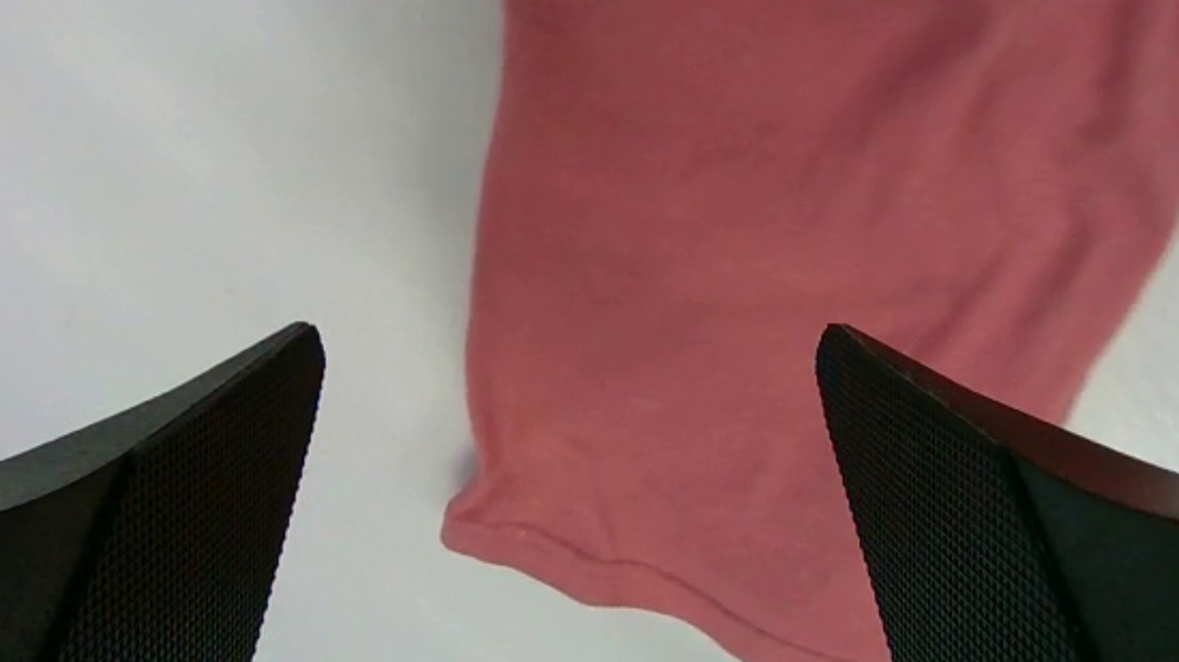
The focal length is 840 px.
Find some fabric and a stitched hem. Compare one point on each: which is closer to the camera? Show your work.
Fabric: at (888, 7), depth ≈ 20.2 cm
Stitched hem: at (597, 581), depth ≈ 31.2 cm
Comparison: 20.2 < 31.2
Closer to the camera: fabric
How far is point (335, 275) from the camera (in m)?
0.284
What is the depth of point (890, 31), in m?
0.205
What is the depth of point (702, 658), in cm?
32.6
